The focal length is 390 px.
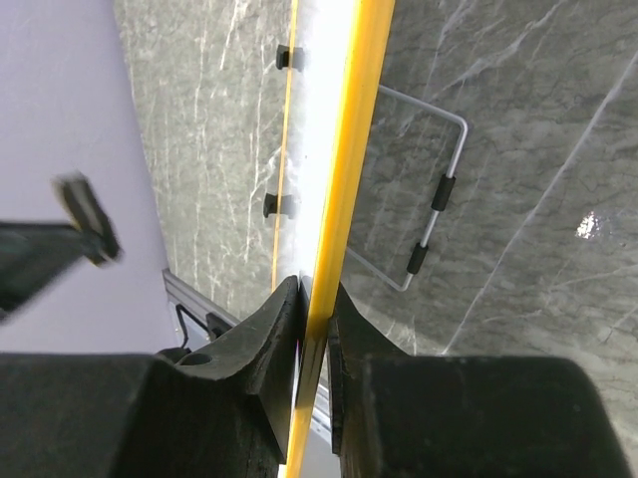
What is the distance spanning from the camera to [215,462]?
0.055 meters

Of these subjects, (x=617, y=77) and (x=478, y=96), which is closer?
(x=617, y=77)

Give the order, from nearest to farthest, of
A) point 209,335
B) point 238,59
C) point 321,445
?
point 238,59
point 321,445
point 209,335

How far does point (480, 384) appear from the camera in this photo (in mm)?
33

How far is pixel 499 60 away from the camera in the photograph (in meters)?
0.235

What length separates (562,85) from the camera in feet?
0.705

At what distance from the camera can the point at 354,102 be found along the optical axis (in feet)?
0.254

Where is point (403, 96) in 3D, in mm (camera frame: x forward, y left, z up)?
(289, -56, 104)

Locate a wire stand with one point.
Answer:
(439, 189)

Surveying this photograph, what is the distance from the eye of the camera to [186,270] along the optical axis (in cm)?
72.2

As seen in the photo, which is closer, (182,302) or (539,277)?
(539,277)

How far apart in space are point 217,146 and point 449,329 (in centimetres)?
36.1

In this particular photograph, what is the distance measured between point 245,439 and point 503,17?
25.7 cm

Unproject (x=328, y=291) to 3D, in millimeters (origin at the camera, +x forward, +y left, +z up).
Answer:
(101, 0, -14)

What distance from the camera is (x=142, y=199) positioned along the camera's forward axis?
0.751 meters

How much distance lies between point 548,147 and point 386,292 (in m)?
0.184

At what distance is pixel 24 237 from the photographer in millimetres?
273

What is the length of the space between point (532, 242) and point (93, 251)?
0.315 meters
